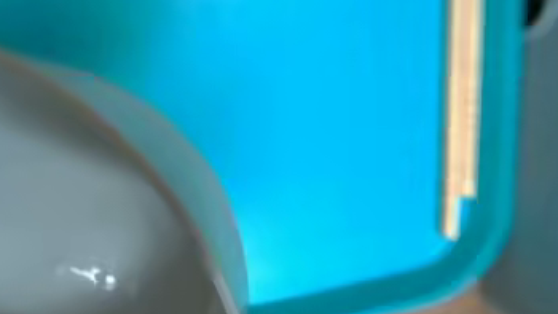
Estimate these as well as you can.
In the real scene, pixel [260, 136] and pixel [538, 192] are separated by 14 cm, point to point.
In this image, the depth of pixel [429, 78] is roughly 26 cm.
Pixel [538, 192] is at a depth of 26 cm.
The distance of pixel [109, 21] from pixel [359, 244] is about 16 cm.
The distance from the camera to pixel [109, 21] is 21 cm.
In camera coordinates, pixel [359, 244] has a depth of 27 cm.
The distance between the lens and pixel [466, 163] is 27 cm.
